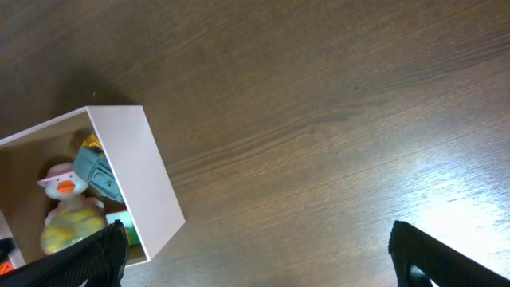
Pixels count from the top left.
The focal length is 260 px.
Along where the gripper points, the separation between its tips and the pink hat is two hundred forty-four millimetres.
Relative to the end effector, the pink hat falls on the left.
